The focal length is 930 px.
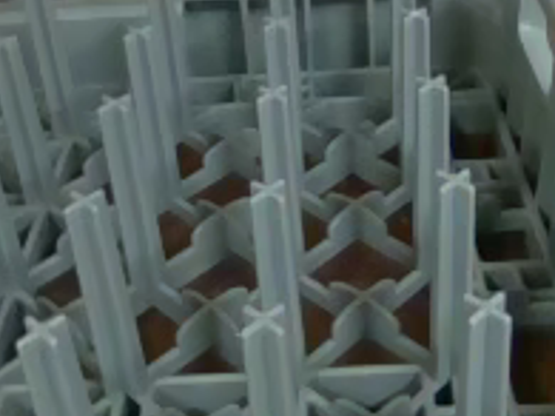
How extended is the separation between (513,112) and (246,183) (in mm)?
125

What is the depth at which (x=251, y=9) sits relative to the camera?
0.46 metres

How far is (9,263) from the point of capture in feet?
1.15

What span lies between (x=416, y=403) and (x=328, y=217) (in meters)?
0.11

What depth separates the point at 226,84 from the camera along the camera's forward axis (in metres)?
0.47

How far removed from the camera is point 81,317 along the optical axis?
33.8cm

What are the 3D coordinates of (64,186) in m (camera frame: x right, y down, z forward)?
(-0.092, -0.010, 0.406)

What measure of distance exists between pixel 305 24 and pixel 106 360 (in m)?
0.22

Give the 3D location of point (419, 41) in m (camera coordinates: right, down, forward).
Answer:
(0.060, -0.070, 0.384)

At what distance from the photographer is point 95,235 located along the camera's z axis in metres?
0.27

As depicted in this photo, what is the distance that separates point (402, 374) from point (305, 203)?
10.3 centimetres

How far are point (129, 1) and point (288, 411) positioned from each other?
11.00 inches

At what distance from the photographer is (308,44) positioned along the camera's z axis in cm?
45.8

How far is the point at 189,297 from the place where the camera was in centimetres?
33.9

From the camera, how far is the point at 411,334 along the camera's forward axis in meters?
0.33

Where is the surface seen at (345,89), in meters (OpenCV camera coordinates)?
(0.035, -0.060, 0.463)

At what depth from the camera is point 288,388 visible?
0.756 ft

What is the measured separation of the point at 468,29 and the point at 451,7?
0.01 metres
